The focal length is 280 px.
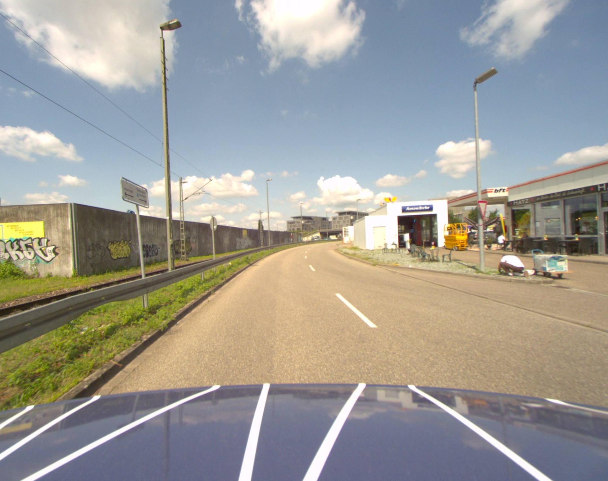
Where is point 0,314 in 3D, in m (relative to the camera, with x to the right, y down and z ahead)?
(-8.64, 2.10, 6.93)

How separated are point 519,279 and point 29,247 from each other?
2175cm

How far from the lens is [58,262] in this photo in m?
13.4

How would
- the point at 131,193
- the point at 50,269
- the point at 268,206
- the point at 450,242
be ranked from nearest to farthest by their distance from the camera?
1. the point at 131,193
2. the point at 50,269
3. the point at 450,242
4. the point at 268,206

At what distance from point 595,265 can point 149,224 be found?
86.3 feet

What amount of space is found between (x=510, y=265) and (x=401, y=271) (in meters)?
3.88

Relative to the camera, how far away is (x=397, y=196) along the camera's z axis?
39.0 metres

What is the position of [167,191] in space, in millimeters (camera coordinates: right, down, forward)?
(-5347, -1929, 10410)

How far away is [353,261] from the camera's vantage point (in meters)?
19.9

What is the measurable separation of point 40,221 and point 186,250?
1208 centimetres

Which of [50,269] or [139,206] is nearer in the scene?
[139,206]

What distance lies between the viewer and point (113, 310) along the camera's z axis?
408 centimetres

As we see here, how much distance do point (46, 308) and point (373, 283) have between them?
35.0 feet

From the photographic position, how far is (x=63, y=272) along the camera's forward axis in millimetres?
13424

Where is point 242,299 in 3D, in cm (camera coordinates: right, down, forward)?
(-178, 167, 783)

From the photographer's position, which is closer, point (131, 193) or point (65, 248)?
point (131, 193)

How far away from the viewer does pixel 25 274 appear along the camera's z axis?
43.1ft

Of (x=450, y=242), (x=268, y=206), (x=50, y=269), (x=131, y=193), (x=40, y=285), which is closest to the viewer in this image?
(x=131, y=193)

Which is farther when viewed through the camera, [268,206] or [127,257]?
[268,206]

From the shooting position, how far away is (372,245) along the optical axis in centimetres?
2913

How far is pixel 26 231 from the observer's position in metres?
13.1

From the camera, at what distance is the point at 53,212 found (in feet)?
43.6

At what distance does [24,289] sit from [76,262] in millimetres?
2906
